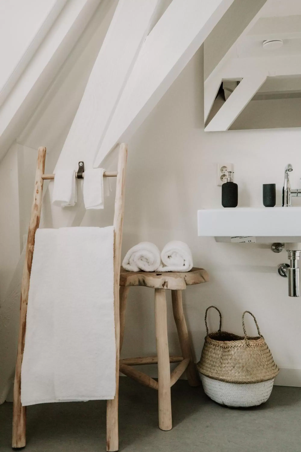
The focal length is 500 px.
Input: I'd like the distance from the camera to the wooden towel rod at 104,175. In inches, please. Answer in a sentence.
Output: The camera sees the wooden towel rod at 104,175 at a depth of 82.7 in.
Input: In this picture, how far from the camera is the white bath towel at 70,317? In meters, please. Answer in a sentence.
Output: From the lens, the white bath towel at 70,317 is about 1.939 m away.
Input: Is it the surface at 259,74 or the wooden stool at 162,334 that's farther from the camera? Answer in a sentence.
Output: Comparing the wooden stool at 162,334 and the surface at 259,74, the more distant object is the surface at 259,74.
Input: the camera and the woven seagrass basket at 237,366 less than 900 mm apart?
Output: Nope.
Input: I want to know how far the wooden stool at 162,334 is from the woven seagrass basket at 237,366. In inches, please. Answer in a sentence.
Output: The real-world distance between the wooden stool at 162,334 and the woven seagrass basket at 237,366 is approximately 14.1 in.
